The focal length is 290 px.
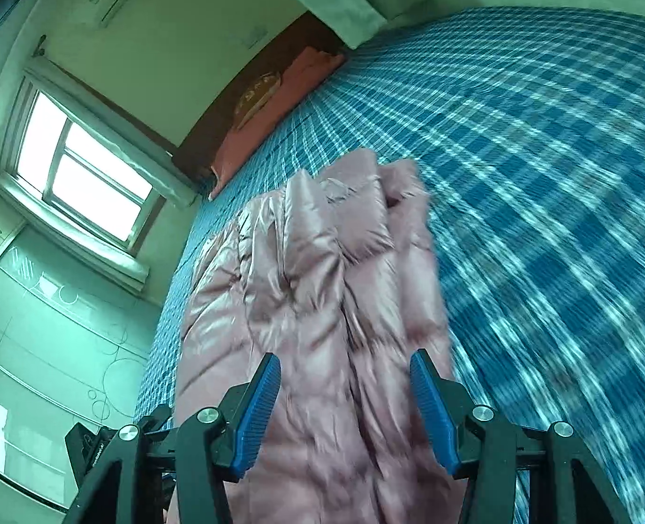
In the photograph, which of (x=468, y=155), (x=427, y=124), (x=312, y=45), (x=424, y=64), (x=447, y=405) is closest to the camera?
(x=447, y=405)

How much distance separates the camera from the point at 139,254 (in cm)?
212.6

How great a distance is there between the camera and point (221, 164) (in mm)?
1529

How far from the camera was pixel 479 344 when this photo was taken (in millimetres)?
139

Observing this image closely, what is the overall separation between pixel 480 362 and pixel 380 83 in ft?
1.91

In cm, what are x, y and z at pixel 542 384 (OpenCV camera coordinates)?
(10.7, 5.8, 10.1)

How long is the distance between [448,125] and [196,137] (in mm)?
1801

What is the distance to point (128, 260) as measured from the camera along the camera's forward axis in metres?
2.10

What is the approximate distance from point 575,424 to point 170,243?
8.023 ft

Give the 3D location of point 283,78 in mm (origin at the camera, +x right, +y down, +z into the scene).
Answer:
(-207, -897, 1199)

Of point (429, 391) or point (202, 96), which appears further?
point (202, 96)

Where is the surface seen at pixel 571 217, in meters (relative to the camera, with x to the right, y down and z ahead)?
(0.148, -0.031, 0.125)

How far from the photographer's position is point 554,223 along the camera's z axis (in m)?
0.13

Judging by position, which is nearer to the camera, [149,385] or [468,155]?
[468,155]

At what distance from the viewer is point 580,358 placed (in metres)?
0.09

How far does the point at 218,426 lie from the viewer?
0.07 metres

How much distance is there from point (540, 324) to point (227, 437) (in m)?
0.15

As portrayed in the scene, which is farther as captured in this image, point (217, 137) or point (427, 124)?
point (217, 137)

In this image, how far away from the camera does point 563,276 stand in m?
0.12

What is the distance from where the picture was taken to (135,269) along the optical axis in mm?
2106

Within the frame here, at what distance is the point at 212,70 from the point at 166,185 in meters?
0.80

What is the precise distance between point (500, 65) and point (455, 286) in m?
0.31

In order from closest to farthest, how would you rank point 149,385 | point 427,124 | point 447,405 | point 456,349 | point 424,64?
point 447,405
point 456,349
point 427,124
point 424,64
point 149,385
